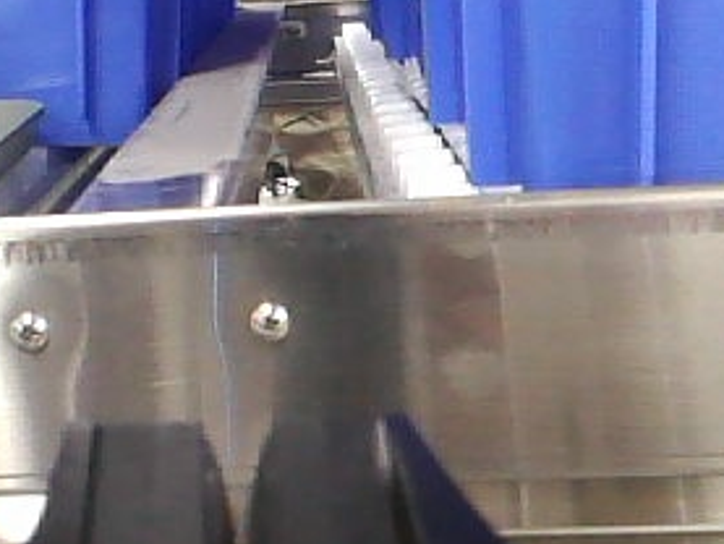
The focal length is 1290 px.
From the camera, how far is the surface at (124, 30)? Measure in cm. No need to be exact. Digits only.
56
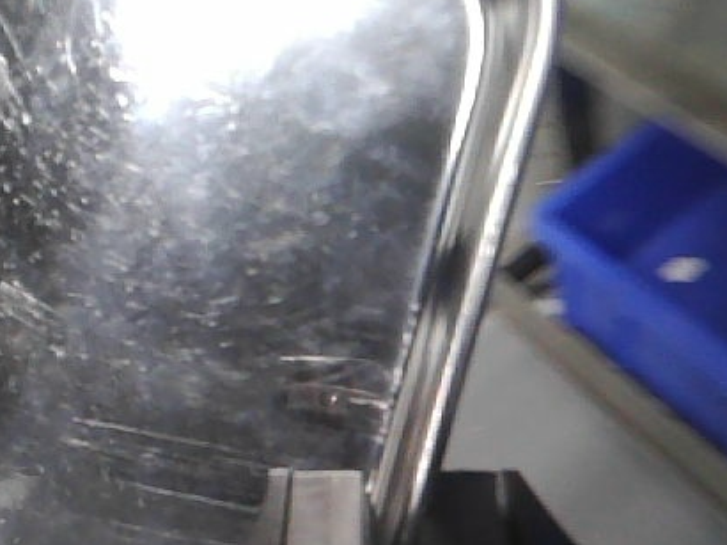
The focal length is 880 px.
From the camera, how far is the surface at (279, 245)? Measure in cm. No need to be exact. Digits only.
15
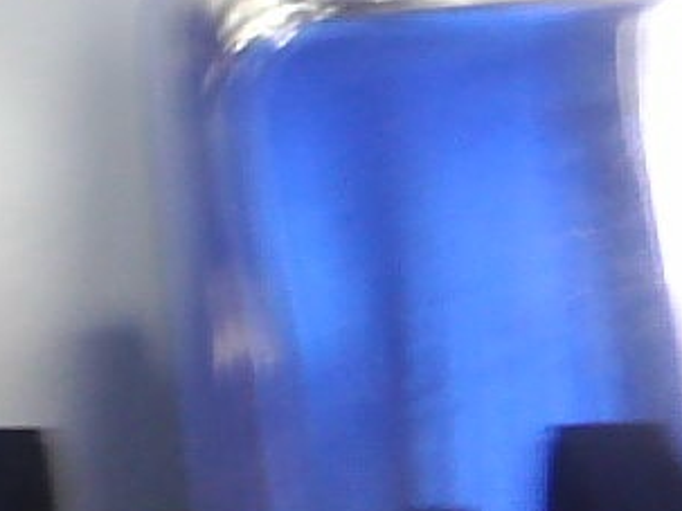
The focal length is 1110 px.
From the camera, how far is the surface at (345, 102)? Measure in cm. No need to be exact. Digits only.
18
